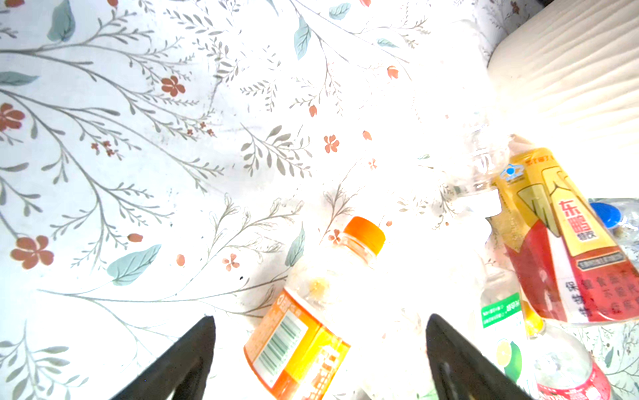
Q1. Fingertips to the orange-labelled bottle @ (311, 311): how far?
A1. roughly 41 millimetres

